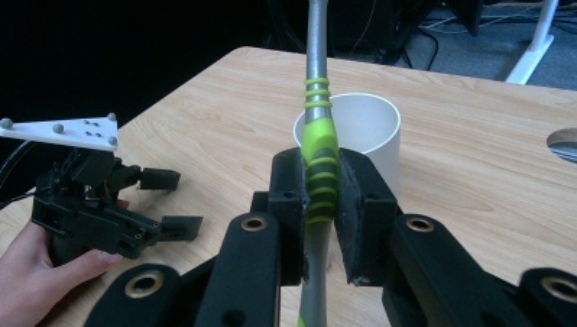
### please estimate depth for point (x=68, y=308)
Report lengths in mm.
284 millimetres

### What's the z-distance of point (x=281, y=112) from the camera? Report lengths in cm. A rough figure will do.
43 centimetres

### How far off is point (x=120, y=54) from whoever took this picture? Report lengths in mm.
1086 millimetres

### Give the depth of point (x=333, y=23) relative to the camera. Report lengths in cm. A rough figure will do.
161 centimetres

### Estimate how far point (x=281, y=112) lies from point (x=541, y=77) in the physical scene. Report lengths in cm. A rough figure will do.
139 centimetres

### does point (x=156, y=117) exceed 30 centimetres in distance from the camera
yes

